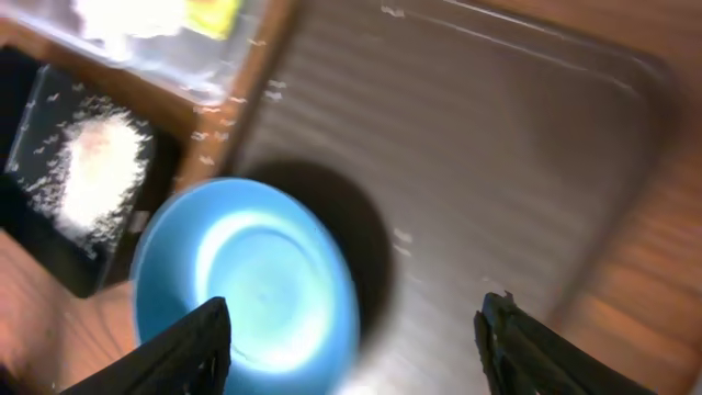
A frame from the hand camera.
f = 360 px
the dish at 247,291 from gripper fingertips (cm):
25.1
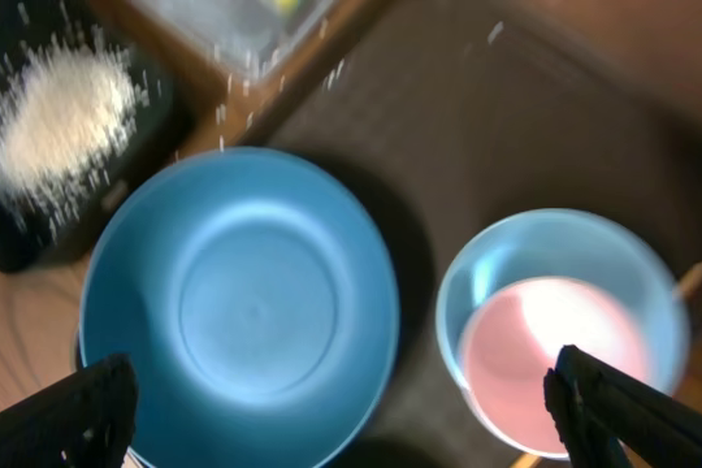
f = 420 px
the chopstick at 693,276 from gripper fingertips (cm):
27.0
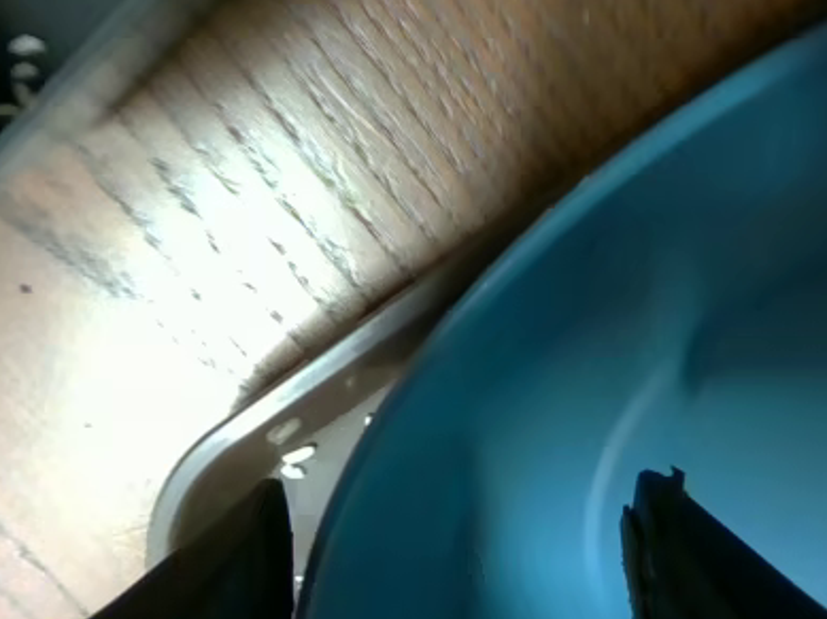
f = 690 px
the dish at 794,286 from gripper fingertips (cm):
6.8
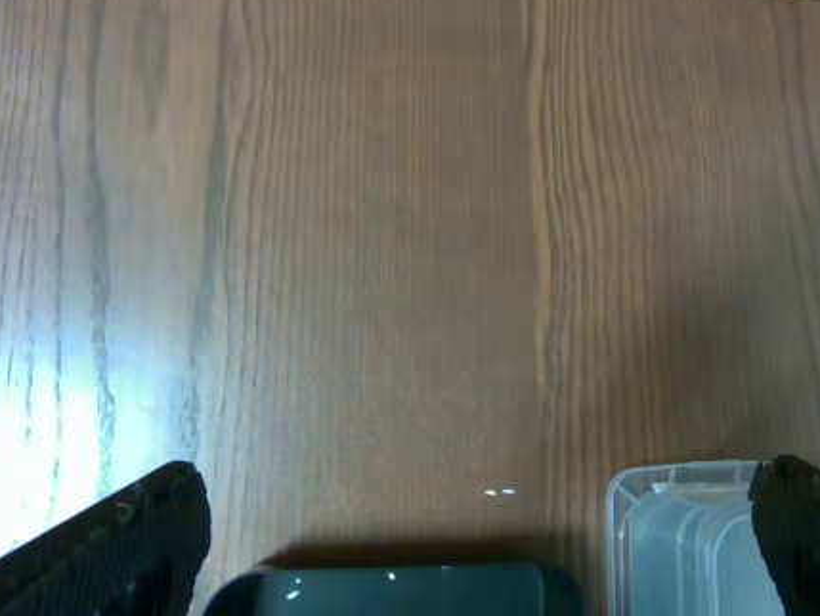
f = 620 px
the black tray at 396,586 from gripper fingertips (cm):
27.9
